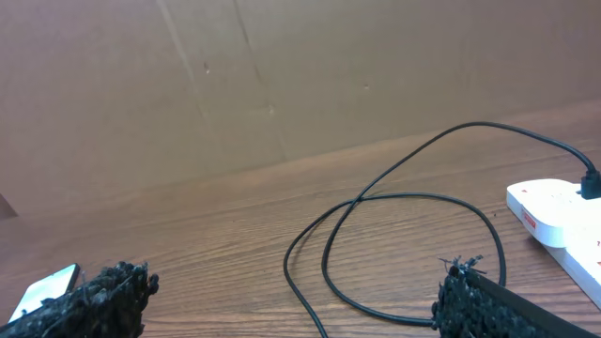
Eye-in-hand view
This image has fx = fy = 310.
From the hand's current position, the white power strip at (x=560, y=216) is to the right.
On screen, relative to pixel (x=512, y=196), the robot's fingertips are lower.
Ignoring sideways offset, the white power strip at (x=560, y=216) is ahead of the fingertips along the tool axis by 5.9 in.
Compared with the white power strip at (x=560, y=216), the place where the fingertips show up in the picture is lower.
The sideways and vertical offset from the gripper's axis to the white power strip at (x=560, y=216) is 8.9 in right and 3.0 in down.
